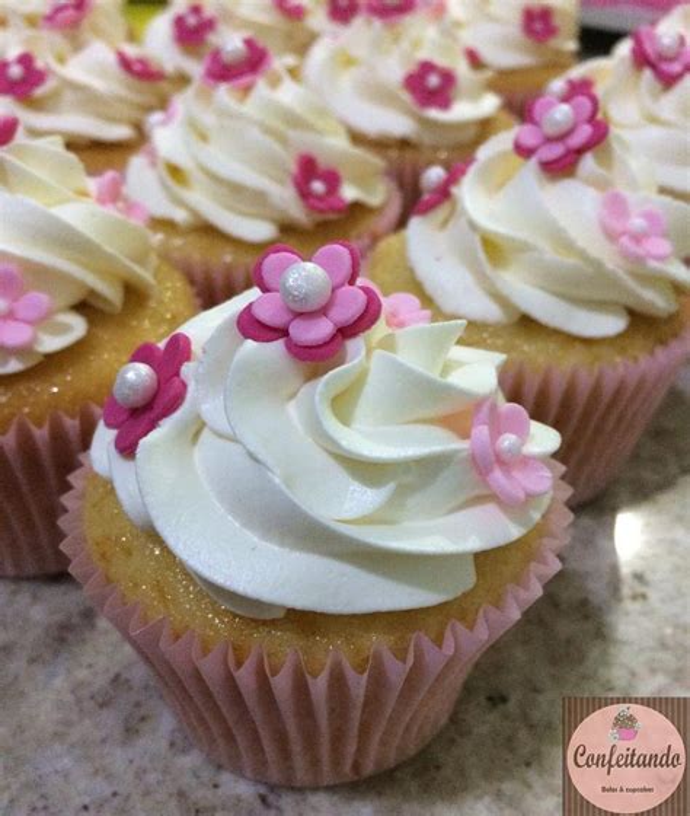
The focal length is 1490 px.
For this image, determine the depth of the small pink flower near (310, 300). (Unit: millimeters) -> 196 mm
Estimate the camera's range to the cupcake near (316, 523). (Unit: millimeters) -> 196 mm
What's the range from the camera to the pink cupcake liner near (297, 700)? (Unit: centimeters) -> 21 cm
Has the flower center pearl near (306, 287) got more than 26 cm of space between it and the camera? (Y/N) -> N
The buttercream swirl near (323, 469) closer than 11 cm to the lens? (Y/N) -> N
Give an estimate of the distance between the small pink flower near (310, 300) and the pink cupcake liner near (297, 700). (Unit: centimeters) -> 6 cm
